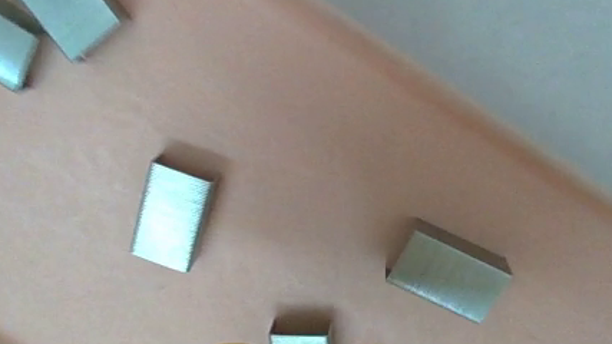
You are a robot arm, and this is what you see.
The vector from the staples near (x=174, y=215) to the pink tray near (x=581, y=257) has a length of 78 mm.
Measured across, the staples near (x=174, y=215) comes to 13 mm.
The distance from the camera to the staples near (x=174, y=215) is 108 mm.
